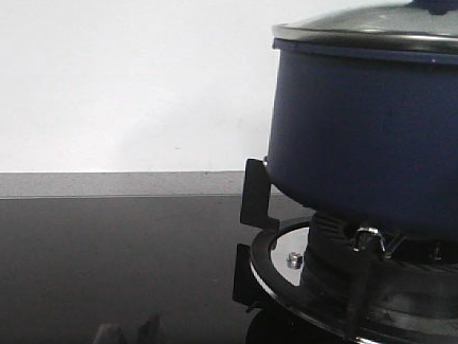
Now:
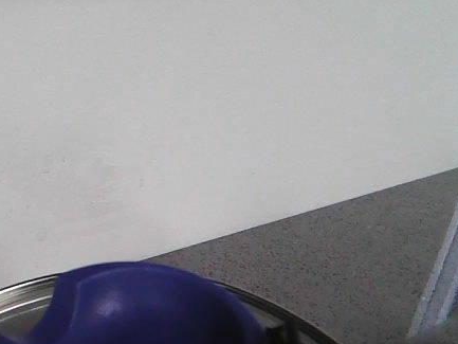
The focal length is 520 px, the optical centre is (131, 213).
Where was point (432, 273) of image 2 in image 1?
out of view
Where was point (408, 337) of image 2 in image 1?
out of view
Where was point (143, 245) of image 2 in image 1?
hidden
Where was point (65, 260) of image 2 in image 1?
hidden
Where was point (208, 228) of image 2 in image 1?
hidden
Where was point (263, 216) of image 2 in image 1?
out of view
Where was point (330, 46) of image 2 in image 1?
out of view
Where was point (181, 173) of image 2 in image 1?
hidden
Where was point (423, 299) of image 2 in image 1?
out of view
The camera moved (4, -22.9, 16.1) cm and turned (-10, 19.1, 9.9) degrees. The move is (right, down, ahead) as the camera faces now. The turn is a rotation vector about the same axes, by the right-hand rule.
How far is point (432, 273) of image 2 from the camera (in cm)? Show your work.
Same point in image 1: out of view, so can't triangulate
Estimated depth ≈ 44.6 cm
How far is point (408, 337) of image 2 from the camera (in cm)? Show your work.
Same point in image 1: out of view, so can't triangulate
Estimated depth ≈ 38.5 cm
